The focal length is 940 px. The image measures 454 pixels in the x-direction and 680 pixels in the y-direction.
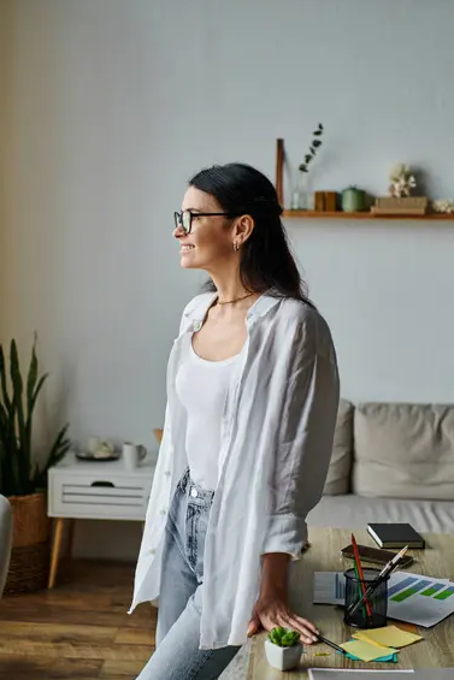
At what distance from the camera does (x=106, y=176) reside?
4.06 metres

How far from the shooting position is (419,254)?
4.00 meters

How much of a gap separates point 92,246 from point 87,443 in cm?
86

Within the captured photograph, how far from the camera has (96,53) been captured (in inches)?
159

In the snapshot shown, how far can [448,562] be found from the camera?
2.03m

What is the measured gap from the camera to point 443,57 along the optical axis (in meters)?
3.94

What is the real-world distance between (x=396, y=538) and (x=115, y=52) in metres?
2.67

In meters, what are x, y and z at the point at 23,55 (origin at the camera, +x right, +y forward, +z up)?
(-0.88, 4.05, 1.22)

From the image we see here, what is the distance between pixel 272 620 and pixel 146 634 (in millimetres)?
1844

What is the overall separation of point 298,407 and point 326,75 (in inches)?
105

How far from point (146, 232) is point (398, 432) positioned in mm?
1365

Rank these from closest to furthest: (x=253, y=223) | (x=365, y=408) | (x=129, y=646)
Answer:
(x=253, y=223) → (x=129, y=646) → (x=365, y=408)

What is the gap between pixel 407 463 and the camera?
12.2 feet

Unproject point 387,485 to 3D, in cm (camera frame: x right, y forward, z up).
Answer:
(63, 369, -57)

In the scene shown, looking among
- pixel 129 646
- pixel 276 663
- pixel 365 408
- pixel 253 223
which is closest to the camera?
pixel 276 663

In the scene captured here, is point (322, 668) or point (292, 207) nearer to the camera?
point (322, 668)

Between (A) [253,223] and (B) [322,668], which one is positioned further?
(A) [253,223]

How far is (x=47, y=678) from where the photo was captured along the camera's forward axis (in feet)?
9.68

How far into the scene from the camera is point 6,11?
13.2 feet

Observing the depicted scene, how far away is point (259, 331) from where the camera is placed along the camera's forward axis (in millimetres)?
1670

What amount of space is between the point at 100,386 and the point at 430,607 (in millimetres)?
2587

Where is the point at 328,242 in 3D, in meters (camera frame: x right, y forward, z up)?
(0.43, 4.01, 0.42)

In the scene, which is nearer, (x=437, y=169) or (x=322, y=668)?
(x=322, y=668)
